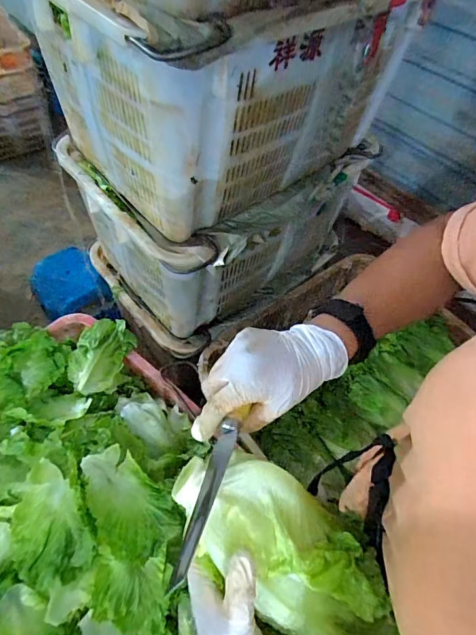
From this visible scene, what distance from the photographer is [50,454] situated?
2.244 ft

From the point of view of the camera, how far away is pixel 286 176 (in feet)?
2.360

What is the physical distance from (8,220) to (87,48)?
1.424 meters

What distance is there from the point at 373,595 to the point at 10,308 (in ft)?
5.075

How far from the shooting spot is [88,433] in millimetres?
692

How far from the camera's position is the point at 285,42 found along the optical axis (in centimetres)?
43.9

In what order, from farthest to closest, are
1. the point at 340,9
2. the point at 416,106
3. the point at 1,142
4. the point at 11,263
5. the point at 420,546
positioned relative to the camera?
the point at 1,142
the point at 11,263
the point at 416,106
the point at 340,9
the point at 420,546

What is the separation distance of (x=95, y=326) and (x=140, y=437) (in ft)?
0.959

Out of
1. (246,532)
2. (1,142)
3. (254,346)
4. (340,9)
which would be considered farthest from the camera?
(1,142)

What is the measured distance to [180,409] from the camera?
2.721 feet

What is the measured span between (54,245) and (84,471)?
1243mm

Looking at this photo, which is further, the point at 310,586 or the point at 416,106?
the point at 416,106

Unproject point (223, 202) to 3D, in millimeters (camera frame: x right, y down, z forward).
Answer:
(-25, -205, 636)

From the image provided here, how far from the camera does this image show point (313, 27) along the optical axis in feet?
1.458

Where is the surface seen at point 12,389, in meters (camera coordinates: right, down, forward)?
(-0.494, 0.155, 0.815)

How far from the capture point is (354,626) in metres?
0.309

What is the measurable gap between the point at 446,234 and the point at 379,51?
0.474 metres

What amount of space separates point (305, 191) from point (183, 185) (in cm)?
32.0

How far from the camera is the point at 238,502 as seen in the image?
0.292m

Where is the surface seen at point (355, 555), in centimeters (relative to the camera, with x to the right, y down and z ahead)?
(9.2, 18.6, 31.4)

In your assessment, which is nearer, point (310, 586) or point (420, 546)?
point (420, 546)

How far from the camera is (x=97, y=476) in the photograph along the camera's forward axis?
2.143ft

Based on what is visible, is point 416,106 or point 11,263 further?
point 11,263
